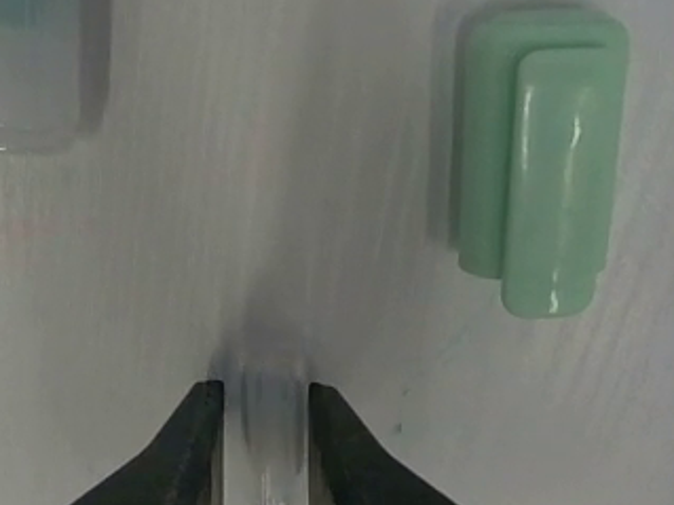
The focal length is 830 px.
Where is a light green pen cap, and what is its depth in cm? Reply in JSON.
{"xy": [546, 70], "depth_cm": 11.6}
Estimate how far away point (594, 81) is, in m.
0.12
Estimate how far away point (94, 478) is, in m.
0.16
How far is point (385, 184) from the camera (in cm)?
13.8
